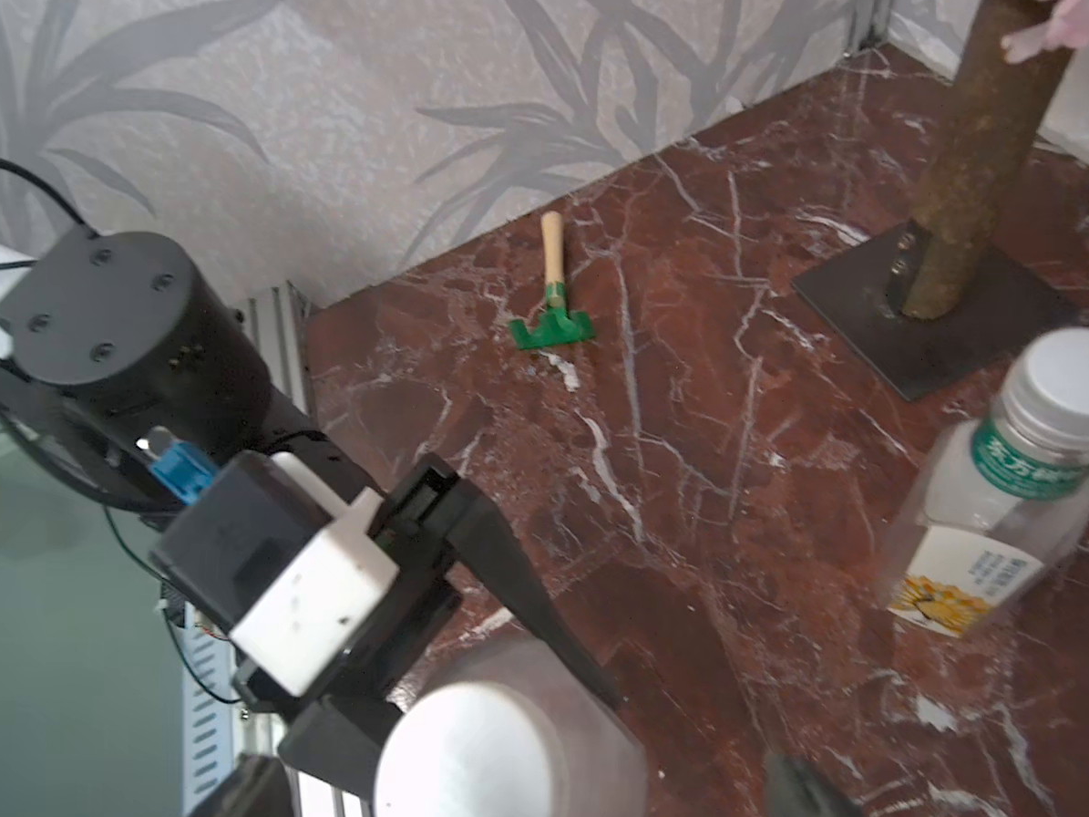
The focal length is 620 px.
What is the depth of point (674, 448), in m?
0.484
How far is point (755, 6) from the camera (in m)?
0.670
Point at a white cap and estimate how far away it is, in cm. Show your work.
Position in the image: (471, 773)
Opposite edges: (376, 777), (556, 814)
Apparent span = √((556 - 376)² + (814 - 777)²) = 184 px
Real span ≈ 3.8 cm
Depth = focal length × real span / apparent span = 620 × 3.8 / 184 = 12.8 cm
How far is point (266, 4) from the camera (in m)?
0.544
